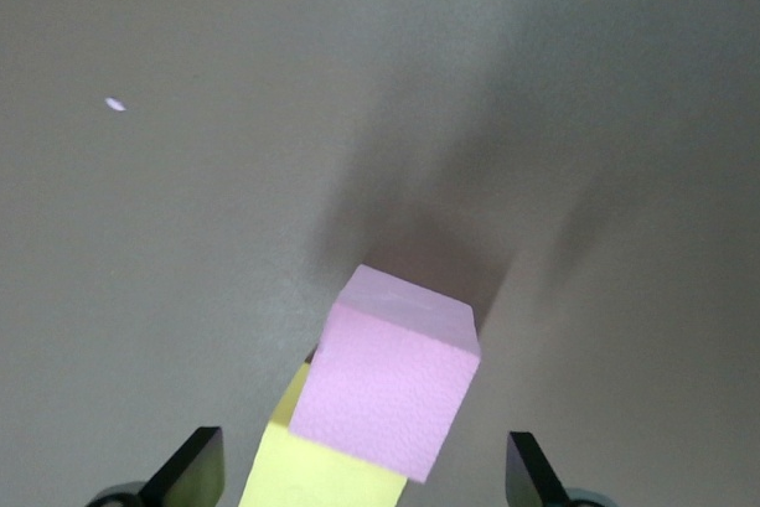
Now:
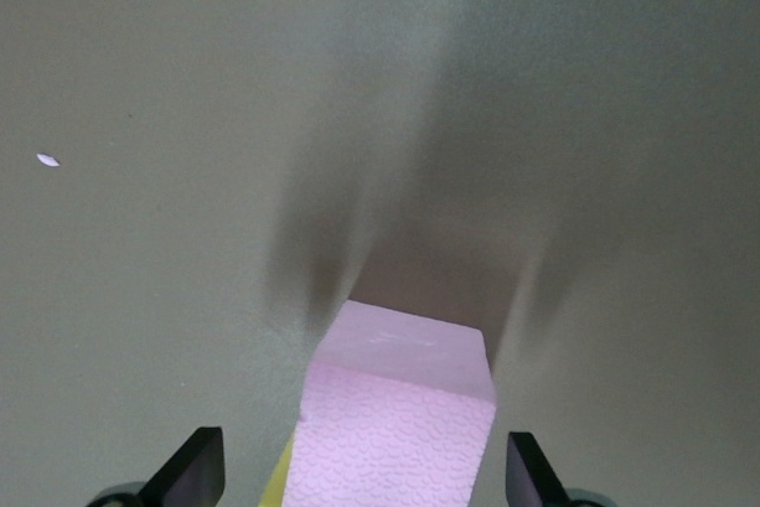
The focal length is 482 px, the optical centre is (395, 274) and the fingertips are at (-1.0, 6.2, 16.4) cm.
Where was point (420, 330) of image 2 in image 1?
[422, 297]
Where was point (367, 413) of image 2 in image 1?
[374, 352]
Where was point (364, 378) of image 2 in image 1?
[377, 323]
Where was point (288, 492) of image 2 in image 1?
[297, 412]
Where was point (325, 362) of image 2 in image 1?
[346, 305]
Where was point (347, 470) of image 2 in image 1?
[350, 398]
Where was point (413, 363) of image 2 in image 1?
[416, 319]
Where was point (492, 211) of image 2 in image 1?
[496, 205]
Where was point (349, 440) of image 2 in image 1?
[355, 373]
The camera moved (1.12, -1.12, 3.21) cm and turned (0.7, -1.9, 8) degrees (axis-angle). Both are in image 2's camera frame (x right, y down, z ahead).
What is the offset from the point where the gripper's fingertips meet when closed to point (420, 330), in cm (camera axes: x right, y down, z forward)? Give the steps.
Same point in image 1: (422, 297)
Lens distortion: small
Corrected for the turn = (422, 297) rotated by (-0.7, 1.9, -8) degrees = (441, 298)
Parallax in y = 298 - 330 = -32 px
Pixels from centre = 298 - 274 = 24 px
Depth = (focal length · move down - pixels from centre · move ahead) / parallax = (482 · (-1.12) - 24 · 3.21) / (-32) = (-539.84 - 77.04) / (-32) = -616.88 / (-32) = 19.3 cm
Right of the camera = (x - centre x) · depth / focal length = (420 - 395) · 19.3 / 482 = 1.0 cm
Down from the camera = (y - centre y) · depth / focal length = (330 - 274) · 19.3 / 482 = 2.2 cm
Offset = (right, down, depth) - fingertips = (1.0, 2.2, 19.3) - (-1.0, 6.2, 16.4) = (2.0, -4.0, 2.9) cm
Is that point where the fingertips would close? no
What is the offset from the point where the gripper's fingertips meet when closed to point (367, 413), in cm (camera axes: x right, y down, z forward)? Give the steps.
Same point in image 1: (374, 352)
Lens distortion: small
Corrected for the turn = (374, 352) rotated by (-0.7, 1.9, -8) degrees = (401, 359)
Parallax in y = 359 - 413 = -54 px
Pixels from centre = 359 - 274 = 85 px
Depth = (focal length · move down - pixels from centre · move ahead) / parallax = (482 · (-1.12) - 85 · 3.21) / (-54) = (-539.84 - 272.85) / (-54) = -812.69 / (-54) = 15.0 cm
Right of the camera = (x - centre x) · depth / focal length = (367 - 395) · 15.0 / 482 = -0.9 cm
Down from the camera = (y - centre y) · depth / focal length = (413 - 274) · 15.0 / 482 = 4.3 cm
Offset = (right, down, depth) - fingertips = (-0.9, 4.3, 15.0) - (-1.0, 6.2, 16.4) = (0.1, -1.9, -1.4) cm
Is that point where the fingertips would close? no
